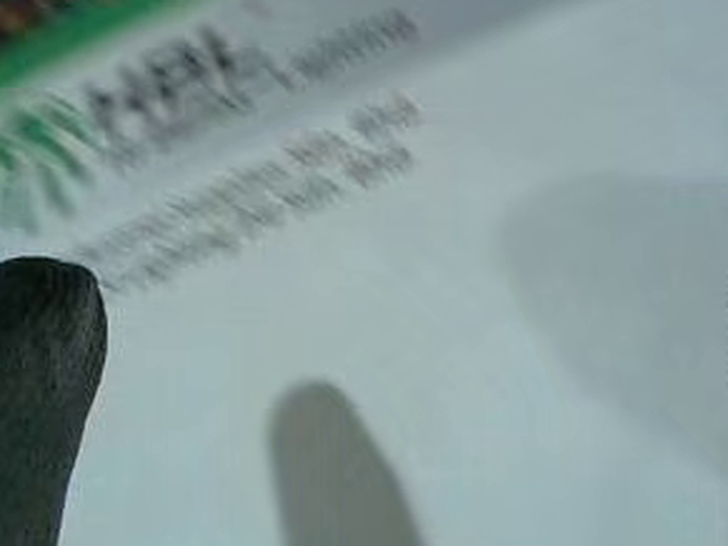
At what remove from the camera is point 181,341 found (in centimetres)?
16.8

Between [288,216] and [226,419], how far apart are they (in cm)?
3.4

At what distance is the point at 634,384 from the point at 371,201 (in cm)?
5.0

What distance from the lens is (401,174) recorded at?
163 millimetres

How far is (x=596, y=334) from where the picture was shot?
148mm

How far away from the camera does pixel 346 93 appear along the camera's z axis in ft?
0.56

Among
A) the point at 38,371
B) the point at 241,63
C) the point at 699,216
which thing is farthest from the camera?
the point at 241,63

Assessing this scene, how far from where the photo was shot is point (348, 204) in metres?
0.17

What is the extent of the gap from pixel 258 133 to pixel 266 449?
0.05 m

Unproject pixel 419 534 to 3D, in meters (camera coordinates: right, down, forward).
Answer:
(0.008, 0.038, 0.149)

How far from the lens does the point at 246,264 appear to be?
0.551ft

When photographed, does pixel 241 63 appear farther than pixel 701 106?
Yes

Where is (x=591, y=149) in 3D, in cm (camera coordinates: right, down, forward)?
(3.5, -1.9, 15.4)

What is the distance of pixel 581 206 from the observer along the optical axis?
0.501ft

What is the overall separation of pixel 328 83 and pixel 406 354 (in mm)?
49

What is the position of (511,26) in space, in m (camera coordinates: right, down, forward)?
(0.024, -0.040, 0.164)

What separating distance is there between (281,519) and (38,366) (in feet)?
0.26

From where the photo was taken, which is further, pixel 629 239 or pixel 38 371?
pixel 629 239

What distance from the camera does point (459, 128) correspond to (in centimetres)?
16.2

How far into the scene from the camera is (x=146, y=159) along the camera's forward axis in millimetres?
179

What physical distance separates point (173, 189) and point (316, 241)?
2.9 cm

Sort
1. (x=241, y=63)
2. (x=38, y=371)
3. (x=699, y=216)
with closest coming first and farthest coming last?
(x=38, y=371)
(x=699, y=216)
(x=241, y=63)
